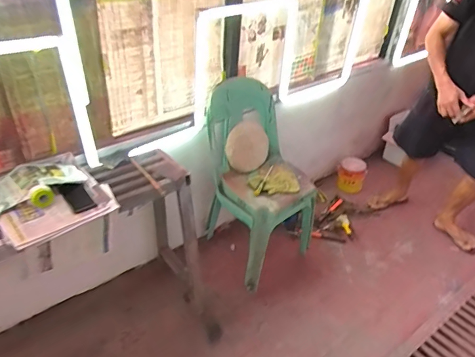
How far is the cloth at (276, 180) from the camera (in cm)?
178.9
